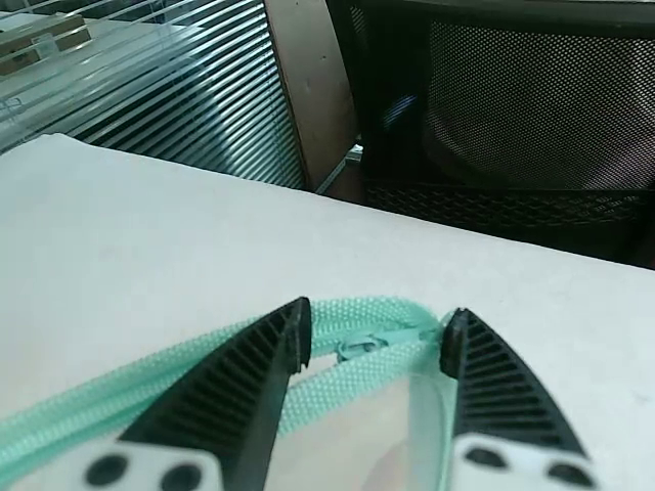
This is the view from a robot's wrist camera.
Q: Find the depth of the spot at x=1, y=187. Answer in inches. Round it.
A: 16 in
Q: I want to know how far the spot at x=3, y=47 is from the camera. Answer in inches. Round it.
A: 24 in
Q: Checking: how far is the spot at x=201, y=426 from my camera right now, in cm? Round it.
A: 9 cm
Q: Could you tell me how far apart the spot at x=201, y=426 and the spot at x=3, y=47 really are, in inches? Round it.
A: 29 in
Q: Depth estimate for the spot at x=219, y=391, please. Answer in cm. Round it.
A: 10 cm
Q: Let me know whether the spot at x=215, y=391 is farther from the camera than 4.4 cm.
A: yes
